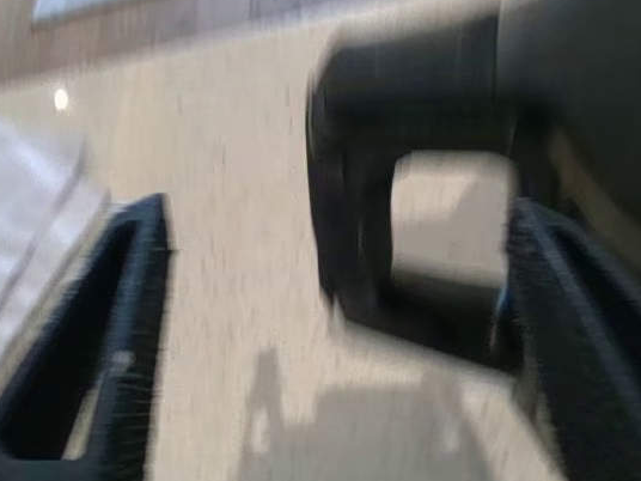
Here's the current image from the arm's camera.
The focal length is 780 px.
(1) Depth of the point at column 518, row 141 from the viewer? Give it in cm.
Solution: Approximately 15.1 cm
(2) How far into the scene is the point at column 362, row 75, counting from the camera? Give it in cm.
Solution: Approximately 16.1 cm
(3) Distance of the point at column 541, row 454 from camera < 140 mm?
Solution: No
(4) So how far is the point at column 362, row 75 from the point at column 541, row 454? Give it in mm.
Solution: Approximately 187 mm
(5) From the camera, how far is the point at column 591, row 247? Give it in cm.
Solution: Approximately 11.8 cm
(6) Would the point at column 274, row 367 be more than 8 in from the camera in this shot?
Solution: Yes
